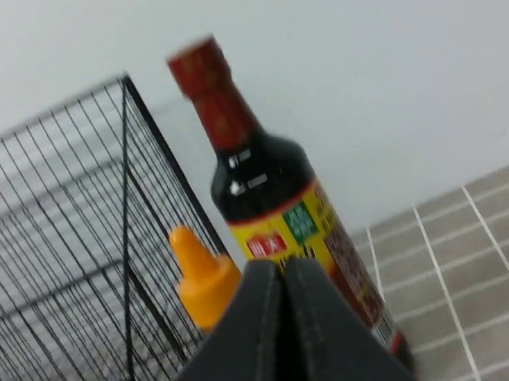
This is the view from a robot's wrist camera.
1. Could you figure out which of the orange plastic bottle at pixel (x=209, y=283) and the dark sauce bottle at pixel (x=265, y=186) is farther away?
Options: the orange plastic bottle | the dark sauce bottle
the dark sauce bottle
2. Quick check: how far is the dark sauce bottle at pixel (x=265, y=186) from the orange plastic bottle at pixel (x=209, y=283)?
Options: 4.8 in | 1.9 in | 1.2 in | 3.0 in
3.0 in
